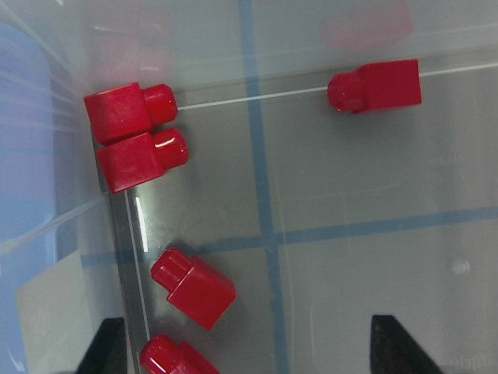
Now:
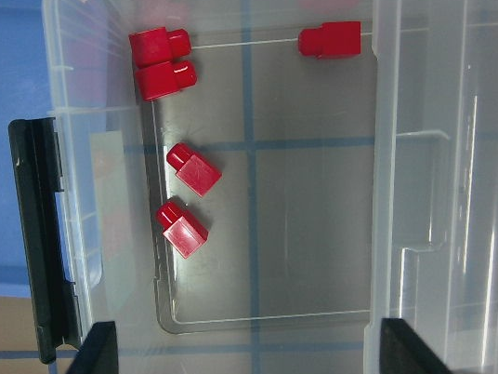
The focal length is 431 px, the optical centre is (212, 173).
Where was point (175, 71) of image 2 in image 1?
[156, 145]
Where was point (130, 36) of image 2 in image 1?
[86, 100]
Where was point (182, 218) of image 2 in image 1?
[181, 364]
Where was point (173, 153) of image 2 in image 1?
[161, 265]
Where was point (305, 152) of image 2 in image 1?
[348, 243]
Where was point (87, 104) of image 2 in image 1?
[10, 233]
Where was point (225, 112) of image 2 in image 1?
[231, 195]
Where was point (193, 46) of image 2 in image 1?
[180, 107]
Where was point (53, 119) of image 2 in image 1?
out of view
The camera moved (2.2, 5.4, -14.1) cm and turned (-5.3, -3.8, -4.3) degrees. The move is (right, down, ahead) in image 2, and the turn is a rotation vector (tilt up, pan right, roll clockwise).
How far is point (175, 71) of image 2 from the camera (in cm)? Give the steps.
In image 1: (156, 145)
Lens distortion: small
Without the rotation = (156, 145) rotated by (5.3, 3.8, 4.3) degrees = (188, 102)
Parallax in y = 102 - 71 = 31 px
Pixels from centre = 102 - 173 = -71 px
Depth = (focal length × move down - pixels from centre × move ahead) / parallax = (431 × 5.4 - (-71) × (-14.1)) / 31 = (2327.4 - 1001.1) / 31 = 1326.3 / 31 = 42.8 cm
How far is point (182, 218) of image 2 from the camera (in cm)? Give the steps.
In image 1: (181, 364)
Lens distortion: small
Without the rotation = (181, 364) rotated by (5.3, 3.8, 4.3) degrees = (198, 316)
Parallax in y = 316 - 218 = 98 px
Pixels from centre = 316 - 173 = 143 px
Depth = (focal length × move down - pixels from centre × move ahead) / parallax = (431 × 5.4 - 143 × (-14.1)) / 98 = (2327.4 - (-2016.3)) / 98 = 4343.7 / 98 = 44.3 cm
